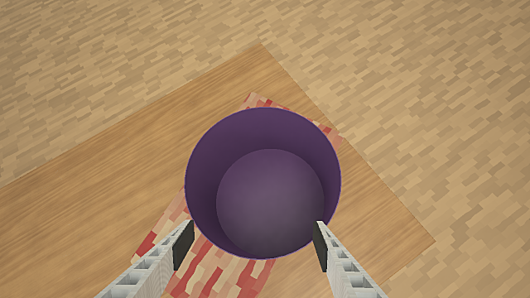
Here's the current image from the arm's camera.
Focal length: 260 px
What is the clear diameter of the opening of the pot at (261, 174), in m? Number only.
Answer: 0.242
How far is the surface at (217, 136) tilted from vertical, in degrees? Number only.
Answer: 1
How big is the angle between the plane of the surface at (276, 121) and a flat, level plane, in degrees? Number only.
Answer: 89
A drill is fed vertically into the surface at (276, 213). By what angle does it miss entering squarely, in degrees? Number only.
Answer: 0
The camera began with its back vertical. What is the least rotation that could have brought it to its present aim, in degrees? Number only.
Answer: 67
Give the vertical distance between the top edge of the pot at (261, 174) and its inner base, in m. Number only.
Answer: 0.182
